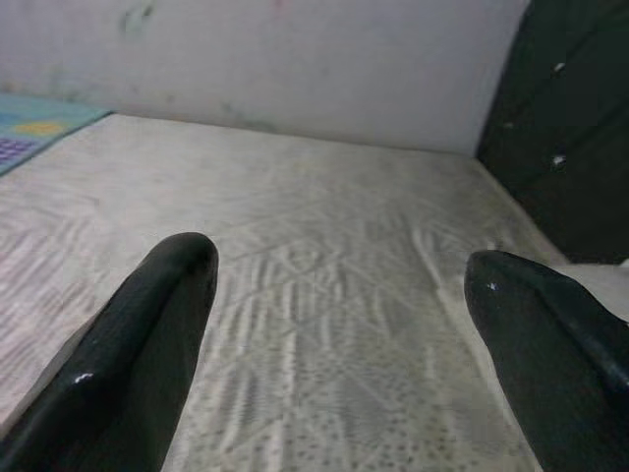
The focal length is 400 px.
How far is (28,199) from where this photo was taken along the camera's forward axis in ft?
2.662

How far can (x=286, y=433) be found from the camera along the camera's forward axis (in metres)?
0.462

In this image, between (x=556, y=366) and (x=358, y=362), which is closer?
(x=556, y=366)

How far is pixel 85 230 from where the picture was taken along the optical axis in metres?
0.740

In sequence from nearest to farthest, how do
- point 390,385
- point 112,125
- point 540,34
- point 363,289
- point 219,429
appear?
point 219,429 → point 390,385 → point 363,289 → point 540,34 → point 112,125

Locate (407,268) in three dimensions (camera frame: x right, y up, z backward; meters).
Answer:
(0.172, -0.061, -0.769)

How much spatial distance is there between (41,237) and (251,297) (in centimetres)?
40.1

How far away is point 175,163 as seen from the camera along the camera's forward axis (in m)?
1.023

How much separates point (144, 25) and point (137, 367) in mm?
1386

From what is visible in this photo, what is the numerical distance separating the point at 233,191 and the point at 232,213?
0.104m

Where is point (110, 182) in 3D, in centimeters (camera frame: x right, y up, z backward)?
(-47.1, 12.4, -90.6)

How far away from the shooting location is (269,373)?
52.8 centimetres

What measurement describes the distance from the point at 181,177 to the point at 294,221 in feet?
1.044

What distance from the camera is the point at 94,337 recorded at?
6.2 centimetres

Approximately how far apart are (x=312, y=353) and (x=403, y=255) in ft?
1.081

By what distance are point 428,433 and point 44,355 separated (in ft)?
1.609

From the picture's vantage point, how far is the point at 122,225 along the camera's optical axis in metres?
0.766

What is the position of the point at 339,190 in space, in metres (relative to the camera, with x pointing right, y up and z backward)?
(0.054, 0.117, -1.008)

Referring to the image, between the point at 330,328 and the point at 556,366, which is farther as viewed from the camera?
the point at 330,328

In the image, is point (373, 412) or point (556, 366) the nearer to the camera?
point (556, 366)

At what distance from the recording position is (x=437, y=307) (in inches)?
27.12

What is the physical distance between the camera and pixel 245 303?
24.85 inches

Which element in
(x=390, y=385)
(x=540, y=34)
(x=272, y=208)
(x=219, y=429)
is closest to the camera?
(x=219, y=429)
